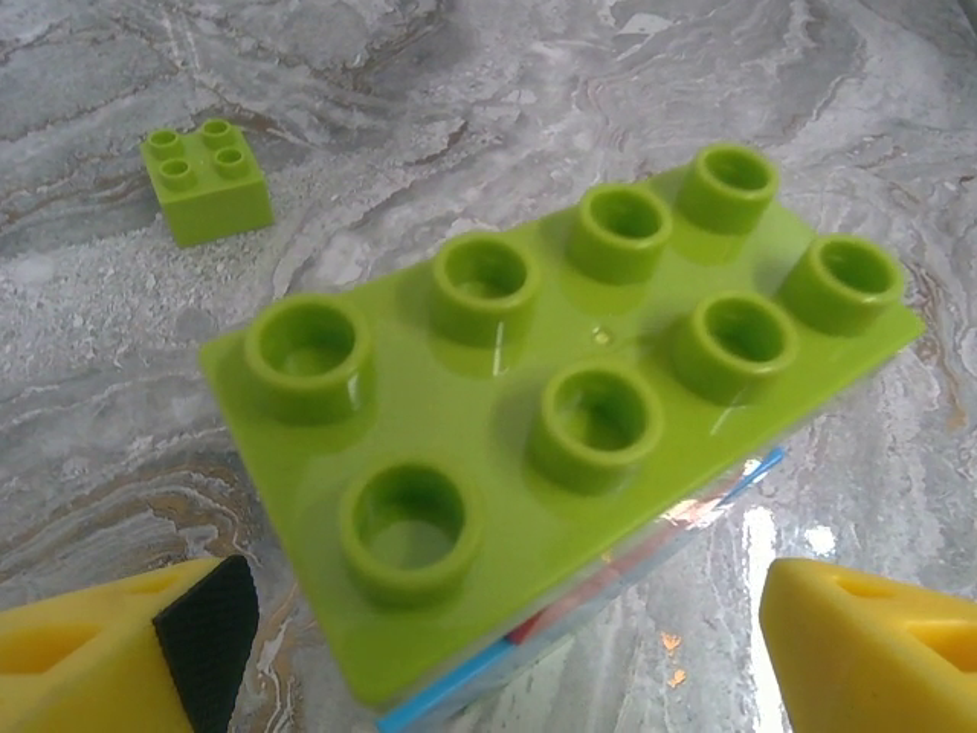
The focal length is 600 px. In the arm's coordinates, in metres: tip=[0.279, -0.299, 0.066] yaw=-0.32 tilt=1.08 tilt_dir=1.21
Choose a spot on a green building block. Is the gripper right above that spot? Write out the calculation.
Green building block: pixel (463, 426)
Going straight down, the gripper lands at: (504, 592)
Gap right in the image: about -0.008 m
Gap up in the image: about -0.001 m
Image right, in the arm's axes = (cos(yaw), sin(yaw)) = (cos(-0.32), sin(-0.32)) = (0.949, -0.315)
Image up, in the arm's axes = (-sin(yaw), cos(yaw)) = (0.315, 0.949)
Move = gap right * image right + gap up * image up = -0.008 * (0.949, -0.315) + (-0.001) * (0.315, 0.949) = (-0.008, 0.002) m
Target = tip + move = (0.279, -0.299) + (-0.008, 0.002) = (0.271, -0.297) m
Length of the move = sqrt((-0.008)^2 + 0.002^2) = 0.008 m
Lined up (within 0.02 m)? 0.008 < 0.02, so yes
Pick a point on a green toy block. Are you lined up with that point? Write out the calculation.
Green toy block: pixel (205, 174)
Going straight down, the gripper lands at: (504, 592)
Gap right in the image: about -0.092 m
Gap up in the image: about 0.133 m
Image right, in the arm's axes = (cos(yaw), sin(yaw)) = (cos(-0.32), sin(-0.32)) = (0.949, -0.315)
Image up, in the arm's axes = (-sin(yaw), cos(yaw)) = (0.315, 0.949)
Move = gap right * image right + gap up * image up = -0.092 * (0.949, -0.315) + 0.133 * (0.315, 0.949) = (-0.045, 0.155) m
Target = tip + move = (0.279, -0.299) + (-0.045, 0.155) = (0.234, -0.144) m
Length of the move = sqrt((-0.045)^2 + 0.155^2) = 0.161 m
Lined up (within 0.02 m)? 0.161 >= 0.02, so no
